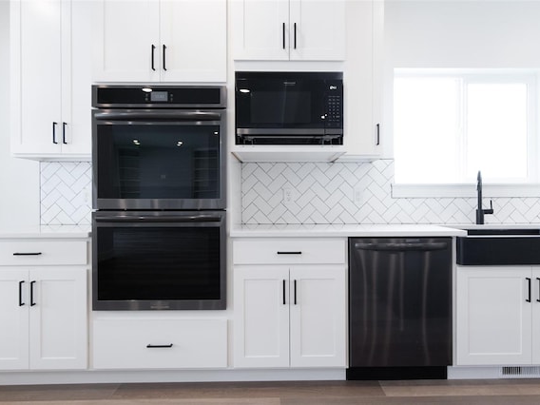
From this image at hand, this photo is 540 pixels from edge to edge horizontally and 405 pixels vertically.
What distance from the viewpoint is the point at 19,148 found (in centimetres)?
259

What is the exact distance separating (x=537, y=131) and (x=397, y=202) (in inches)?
50.5

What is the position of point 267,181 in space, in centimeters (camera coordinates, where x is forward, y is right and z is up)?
(303, -2, 16)

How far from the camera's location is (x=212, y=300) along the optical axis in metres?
2.36

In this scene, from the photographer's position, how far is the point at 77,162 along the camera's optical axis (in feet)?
9.94

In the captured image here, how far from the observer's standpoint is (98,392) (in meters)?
2.37

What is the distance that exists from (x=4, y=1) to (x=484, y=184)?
3.82 m

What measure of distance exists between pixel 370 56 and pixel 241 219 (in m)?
1.42

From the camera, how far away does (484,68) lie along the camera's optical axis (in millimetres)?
3050

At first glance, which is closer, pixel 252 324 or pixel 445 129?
pixel 252 324

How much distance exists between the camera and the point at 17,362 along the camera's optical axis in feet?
7.76

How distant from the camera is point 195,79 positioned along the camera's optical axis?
2.40 metres

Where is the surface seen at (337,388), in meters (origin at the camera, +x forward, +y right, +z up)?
(2.37, 0.39, -1.09)

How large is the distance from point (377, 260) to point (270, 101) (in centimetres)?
114

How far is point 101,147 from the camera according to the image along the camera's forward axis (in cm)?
237

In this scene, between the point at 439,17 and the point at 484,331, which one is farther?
the point at 439,17

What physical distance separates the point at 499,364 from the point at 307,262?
1.29 meters

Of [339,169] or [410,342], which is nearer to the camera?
[410,342]

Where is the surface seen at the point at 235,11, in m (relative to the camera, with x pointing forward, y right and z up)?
(2.42, -0.21, 1.13)

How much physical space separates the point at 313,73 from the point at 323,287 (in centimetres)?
128

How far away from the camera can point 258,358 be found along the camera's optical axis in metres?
2.37
